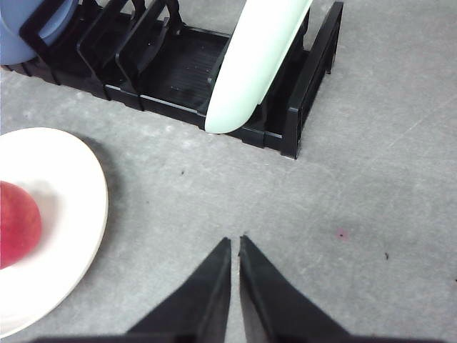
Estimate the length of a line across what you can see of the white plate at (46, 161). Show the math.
Actual size ~ 17.1 cm
Opposite edges: (53, 129), (53, 307)
Apparent size = 307 - 129 = 178 px
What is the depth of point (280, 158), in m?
0.308
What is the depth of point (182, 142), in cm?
33.1
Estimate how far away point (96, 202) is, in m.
0.299
